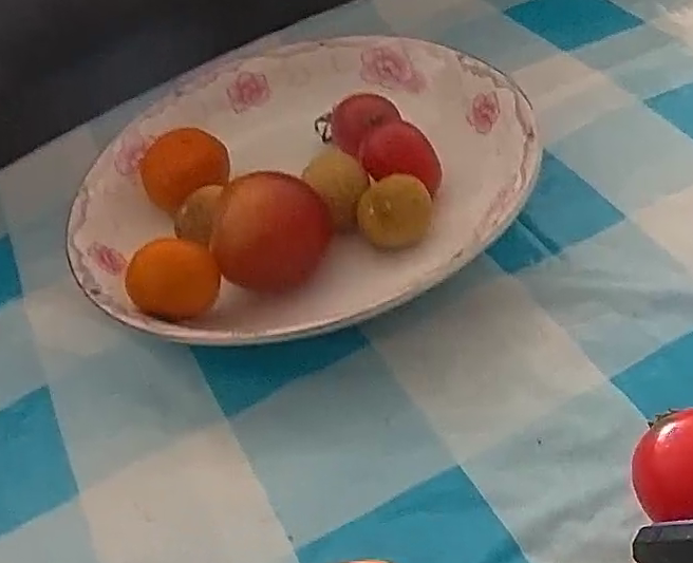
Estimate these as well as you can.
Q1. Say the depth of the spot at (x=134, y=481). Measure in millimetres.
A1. about 251 mm

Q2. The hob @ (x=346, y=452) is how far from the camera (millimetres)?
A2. not in frame

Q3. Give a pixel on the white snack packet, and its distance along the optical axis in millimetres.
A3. no white snack packet in view

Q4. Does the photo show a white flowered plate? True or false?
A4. true

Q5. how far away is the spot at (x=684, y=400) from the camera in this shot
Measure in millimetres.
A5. about 233 mm

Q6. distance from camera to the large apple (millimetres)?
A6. about 269 mm

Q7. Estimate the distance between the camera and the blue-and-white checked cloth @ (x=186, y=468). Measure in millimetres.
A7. about 251 mm

